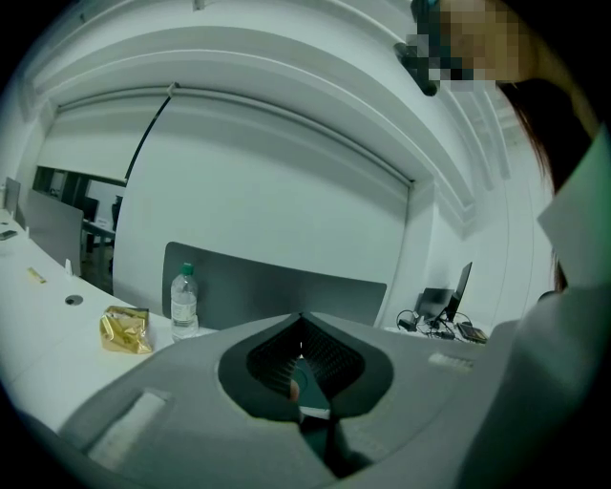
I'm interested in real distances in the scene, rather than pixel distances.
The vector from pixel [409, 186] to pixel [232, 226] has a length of 1308 mm.
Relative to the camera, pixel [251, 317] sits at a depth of 405 mm.
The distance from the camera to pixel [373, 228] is 879 mm.
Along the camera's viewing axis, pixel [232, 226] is 618 mm out.
